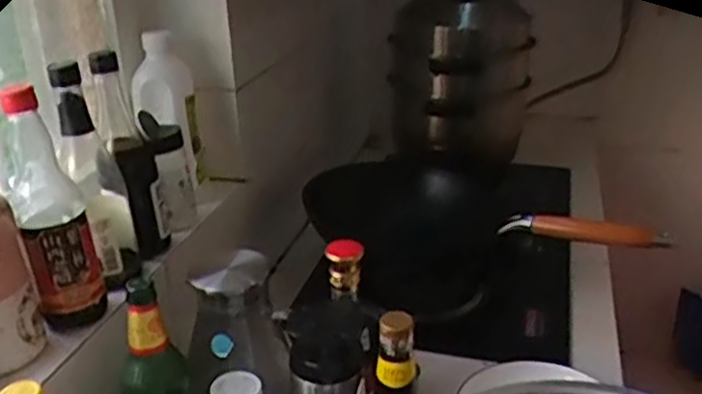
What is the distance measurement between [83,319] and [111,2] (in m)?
0.427

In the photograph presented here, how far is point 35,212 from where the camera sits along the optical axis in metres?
0.689

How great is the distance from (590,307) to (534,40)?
513 millimetres

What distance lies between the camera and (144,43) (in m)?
0.943

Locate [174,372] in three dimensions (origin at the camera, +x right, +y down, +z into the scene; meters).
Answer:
(-0.169, 0.167, 0.682)

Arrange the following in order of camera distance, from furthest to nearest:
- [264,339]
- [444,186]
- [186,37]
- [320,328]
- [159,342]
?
1. [444,186]
2. [186,37]
3. [264,339]
4. [320,328]
5. [159,342]

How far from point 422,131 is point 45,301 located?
754 mm

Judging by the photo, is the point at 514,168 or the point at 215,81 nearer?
the point at 215,81

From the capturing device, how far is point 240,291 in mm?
778

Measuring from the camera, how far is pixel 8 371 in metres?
0.656

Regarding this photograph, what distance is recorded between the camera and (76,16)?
3.051 feet

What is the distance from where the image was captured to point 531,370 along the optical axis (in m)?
0.886

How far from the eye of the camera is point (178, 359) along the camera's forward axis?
2.233 feet

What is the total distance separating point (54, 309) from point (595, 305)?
2.671 ft

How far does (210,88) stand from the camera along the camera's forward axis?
3.329ft

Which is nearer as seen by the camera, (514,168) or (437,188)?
(437,188)

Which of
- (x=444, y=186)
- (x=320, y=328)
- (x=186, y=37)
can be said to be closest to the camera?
(x=320, y=328)

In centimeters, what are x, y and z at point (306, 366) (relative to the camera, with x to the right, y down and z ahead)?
(-4.5, 17.2, 72.6)

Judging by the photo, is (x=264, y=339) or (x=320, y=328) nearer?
(x=320, y=328)

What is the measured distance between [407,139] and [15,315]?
808 millimetres

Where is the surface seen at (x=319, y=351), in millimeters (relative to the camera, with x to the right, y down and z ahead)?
(-32, 157, 727)

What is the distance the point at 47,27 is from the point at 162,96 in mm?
209

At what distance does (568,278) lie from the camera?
1.107 meters
